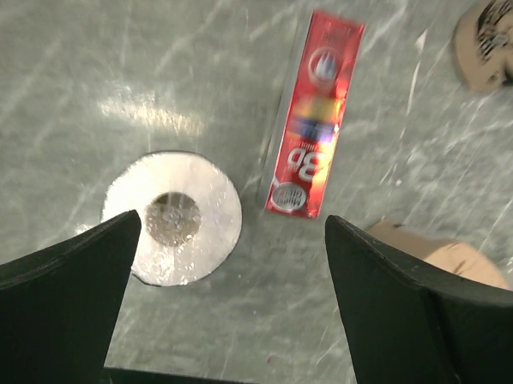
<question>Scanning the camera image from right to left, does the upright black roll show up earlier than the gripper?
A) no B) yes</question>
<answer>A)</answer>
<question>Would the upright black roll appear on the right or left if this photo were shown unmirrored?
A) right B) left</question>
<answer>B)</answer>
